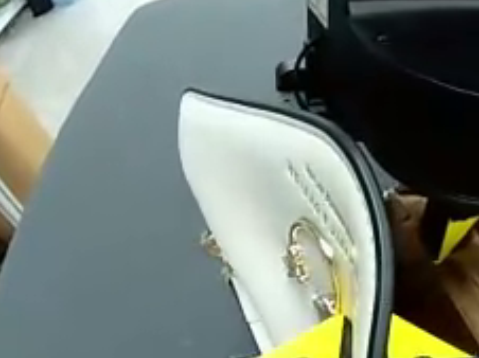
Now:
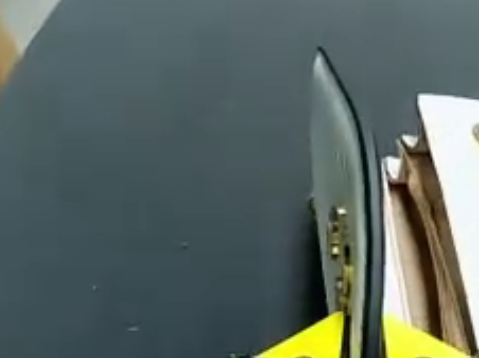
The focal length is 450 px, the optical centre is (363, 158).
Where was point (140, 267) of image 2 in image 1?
[164, 356]
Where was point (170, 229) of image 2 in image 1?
[186, 325]
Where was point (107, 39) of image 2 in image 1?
[123, 145]
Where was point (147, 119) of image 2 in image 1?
[162, 226]
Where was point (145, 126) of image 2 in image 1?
[160, 232]
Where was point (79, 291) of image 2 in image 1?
out of view
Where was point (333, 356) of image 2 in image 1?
on the gripper
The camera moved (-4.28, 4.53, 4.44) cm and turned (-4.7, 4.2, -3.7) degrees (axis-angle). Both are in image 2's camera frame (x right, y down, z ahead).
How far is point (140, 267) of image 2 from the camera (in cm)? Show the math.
In image 1: (164, 356)
Lens distortion: too large to triangulate
Estimated depth ~ 22.7 cm
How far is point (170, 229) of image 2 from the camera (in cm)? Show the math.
In image 1: (186, 325)
Lens distortion: too large to triangulate
Estimated depth ~ 24.3 cm
